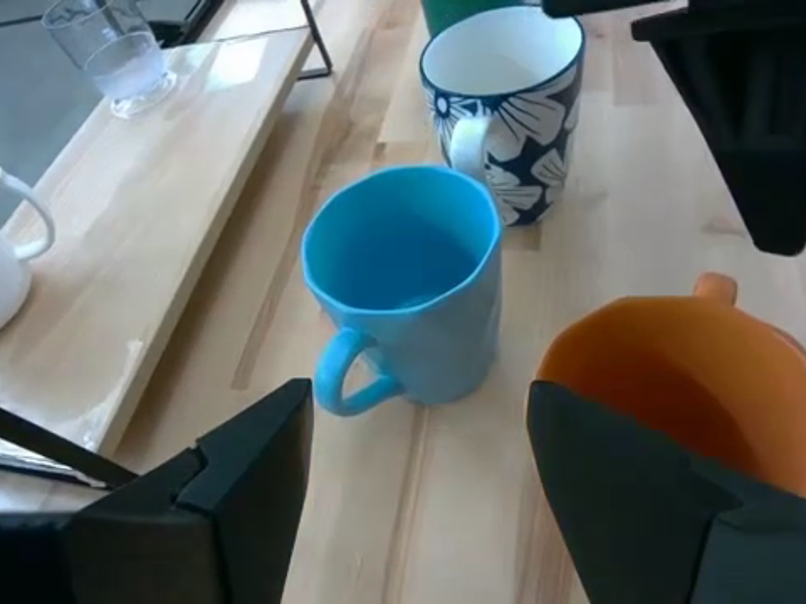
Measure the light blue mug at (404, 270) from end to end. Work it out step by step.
True size ≈ 11.7 cm
Endpoints: (394, 169), (417, 401)
Size in pixels = √((417 - 394)² + (401 - 169)²) = 233 px
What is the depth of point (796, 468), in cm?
16.0
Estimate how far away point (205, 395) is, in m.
0.333
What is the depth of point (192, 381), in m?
0.342
